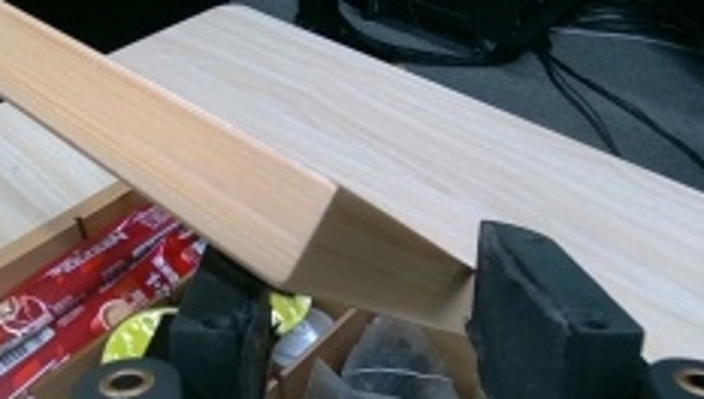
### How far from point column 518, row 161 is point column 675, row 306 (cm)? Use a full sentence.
The distance separating point column 675, row 306 and point column 518, row 161 is roughly 15.1 cm.

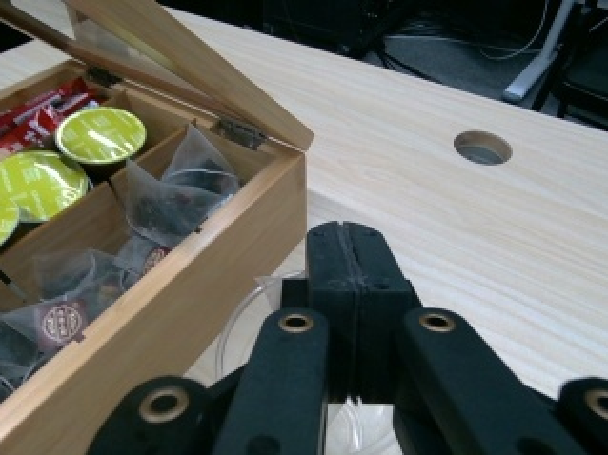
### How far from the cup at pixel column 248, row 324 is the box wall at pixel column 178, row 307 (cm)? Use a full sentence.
The distance separating the box wall at pixel column 178, row 307 and the cup at pixel column 248, row 324 is roughly 6.3 cm.

